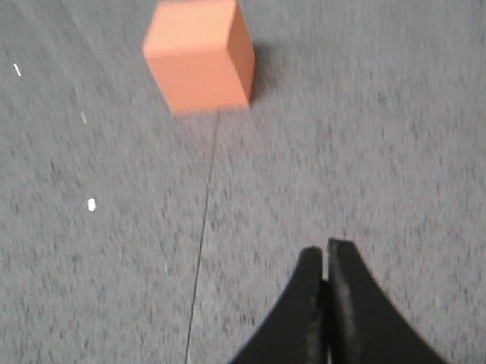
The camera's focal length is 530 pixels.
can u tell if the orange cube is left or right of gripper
left
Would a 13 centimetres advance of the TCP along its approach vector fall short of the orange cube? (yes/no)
yes
